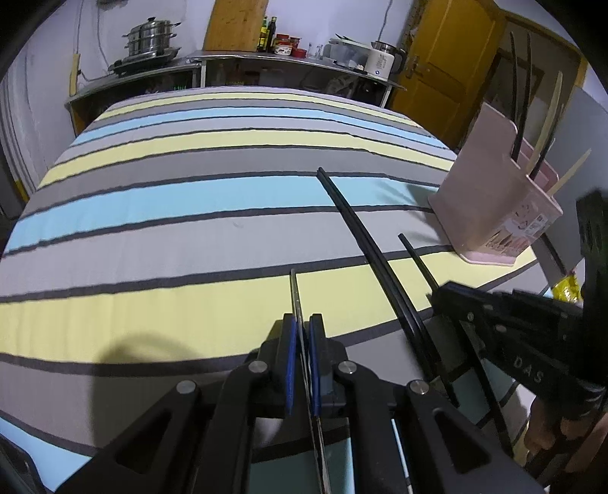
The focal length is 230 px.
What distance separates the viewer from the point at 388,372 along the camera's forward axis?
0.118 m

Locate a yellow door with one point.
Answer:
(448, 57)

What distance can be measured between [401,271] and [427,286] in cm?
2.5

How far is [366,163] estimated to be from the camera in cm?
25.0

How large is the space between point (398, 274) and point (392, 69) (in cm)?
138.6

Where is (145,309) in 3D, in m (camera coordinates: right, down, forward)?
(-0.088, 0.028, 0.110)

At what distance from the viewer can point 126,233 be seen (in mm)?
134

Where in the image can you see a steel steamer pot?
(151, 36)

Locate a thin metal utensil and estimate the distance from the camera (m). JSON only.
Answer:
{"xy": [294, 288], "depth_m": 0.139}

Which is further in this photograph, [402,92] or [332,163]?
[402,92]

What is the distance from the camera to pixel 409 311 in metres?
0.143

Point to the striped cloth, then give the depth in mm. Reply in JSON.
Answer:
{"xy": [151, 212], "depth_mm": 150}

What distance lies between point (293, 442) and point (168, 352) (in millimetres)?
77

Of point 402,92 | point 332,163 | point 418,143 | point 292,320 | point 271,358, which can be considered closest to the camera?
point 271,358

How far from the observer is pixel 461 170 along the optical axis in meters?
0.184

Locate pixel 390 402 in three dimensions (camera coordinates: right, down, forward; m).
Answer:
(0.030, 0.048, 0.064)

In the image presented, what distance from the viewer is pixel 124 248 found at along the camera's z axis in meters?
0.128

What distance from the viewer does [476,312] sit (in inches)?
4.44

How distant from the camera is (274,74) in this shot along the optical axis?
1064mm

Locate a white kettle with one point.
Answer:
(382, 61)

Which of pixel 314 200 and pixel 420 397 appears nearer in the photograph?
pixel 420 397

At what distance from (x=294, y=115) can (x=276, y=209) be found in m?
0.226

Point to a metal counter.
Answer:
(243,54)
